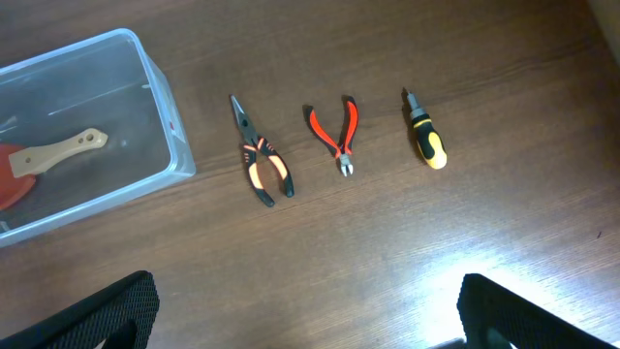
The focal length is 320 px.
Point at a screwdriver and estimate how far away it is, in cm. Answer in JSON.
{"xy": [429, 140], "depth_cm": 42.4}
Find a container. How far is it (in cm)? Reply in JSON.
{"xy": [91, 85], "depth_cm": 44.7}
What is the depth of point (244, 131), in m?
0.440
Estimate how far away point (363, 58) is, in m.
0.468
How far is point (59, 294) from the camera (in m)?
0.424
